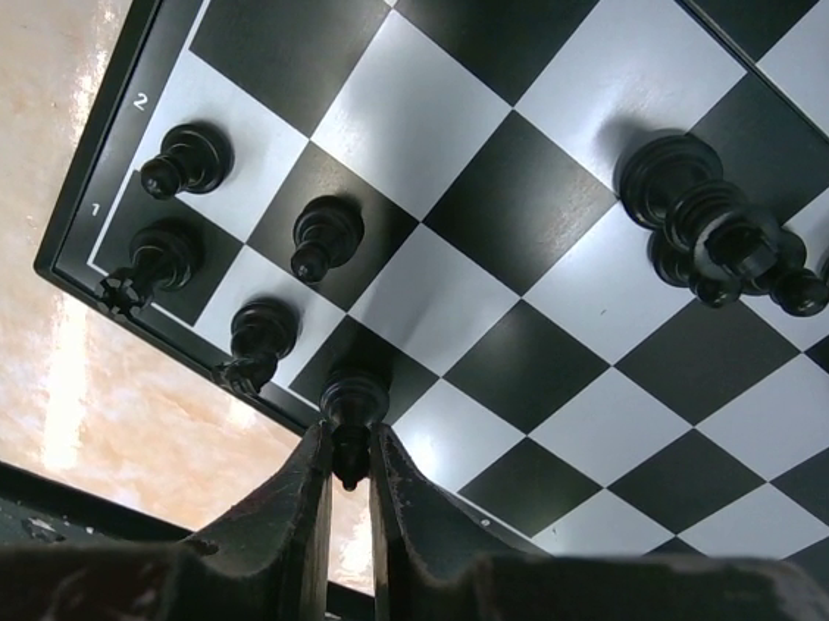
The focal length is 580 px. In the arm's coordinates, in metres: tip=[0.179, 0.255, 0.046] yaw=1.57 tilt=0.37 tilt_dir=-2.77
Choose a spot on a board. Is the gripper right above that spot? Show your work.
Board: pixel (610, 417)
Going straight down, the gripper lands at: (353, 435)
Gap right in the picture: about 0.069 m
Gap up in the picture: about -0.001 m
Picture right, in the arm's axes = (cos(yaw), sin(yaw)) = (cos(1.57), sin(1.57)) = (0.001, 1.000)
Picture up, in the arm's axes = (-sin(yaw), cos(yaw)) = (-1.000, 0.001)
Move = gap right * picture right + gap up * picture up = 0.069 * (0.001, 1.000) + (-0.001) * (-1.000, 0.001) = (0.001, 0.069) m
Goal = tip + move = (0.179, 0.255) + (0.001, 0.069) = (0.180, 0.324) m
Length of the move = sqrt(0.001^2 + 0.069^2) = 0.069 m
Lined up (within 0.02 m)? 0.069 >= 0.02, so no
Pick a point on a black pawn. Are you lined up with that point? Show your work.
Black pawn: pixel (196, 160)
Going straight down, the gripper lands at: (353, 435)
Gap right in the picture: about -0.037 m
Gap up in the picture: about 0.066 m
Picture right, in the arm's axes = (cos(yaw), sin(yaw)) = (cos(1.57), sin(1.57)) = (0.001, 1.000)
Picture up, in the arm's axes = (-sin(yaw), cos(yaw)) = (-1.000, 0.001)
Move = gap right * picture right + gap up * picture up = -0.037 * (0.001, 1.000) + 0.066 * (-1.000, 0.001) = (-0.066, -0.037) m
Goal = tip + move = (0.179, 0.255) + (-0.066, -0.037) = (0.113, 0.218) m
Length of the move = sqrt((-0.066)^2 + (-0.037)^2) = 0.076 m
Lined up (within 0.02 m)? 0.076 >= 0.02, so no
